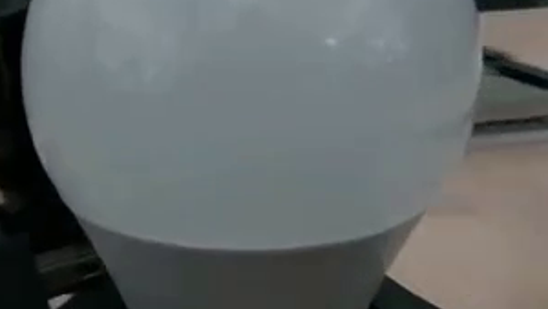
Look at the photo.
dist the surface at 117,267 to the surface at 541,22? Answer: Roughly 737 millimetres.
closest to cam between the surface at 70,275 and the surface at 187,240? Answer: The surface at 187,240.
Out of the surface at 117,267 and the surface at 534,286, which is closer in? Answer: The surface at 117,267.
What's the distance from my viewpoint to the surface at 322,154? Answer: Roughly 59 millimetres.
